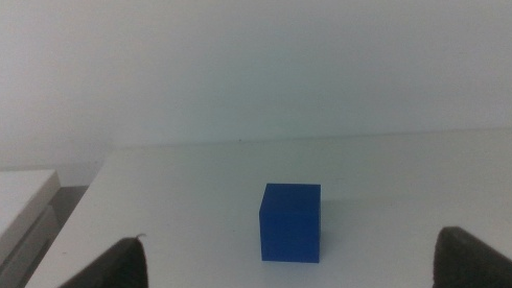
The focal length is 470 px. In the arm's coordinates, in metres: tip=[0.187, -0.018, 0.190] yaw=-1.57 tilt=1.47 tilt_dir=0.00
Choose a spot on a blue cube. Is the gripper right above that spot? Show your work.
Blue cube: pixel (289, 223)
Where the gripper would land: below the picture
Error right in the picture ≈ 0.010 m
Error up in the picture ≈ 0.232 m
Picture right, in the arm's axes = (cos(yaw), sin(yaw)) = (cos(-1.57), sin(-1.57)) = (0.001, -1.000)
Picture up, in the arm's axes = (-sin(yaw), cos(yaw)) = (1.000, 0.001)
Move = error right · picture right + error up · picture up = 0.010 · (0.001, -1.000) + 0.232 · (1.000, 0.001) = (0.232, -0.010) m
Target = tip + move = (0.187, -0.018) + (0.232, -0.010) = (0.419, -0.028) m
Length of the move = √(0.232² + (-0.010)²) = 0.232 m
Lined up (within 0.02 m)? 0.232 ≥ 0.02, so no
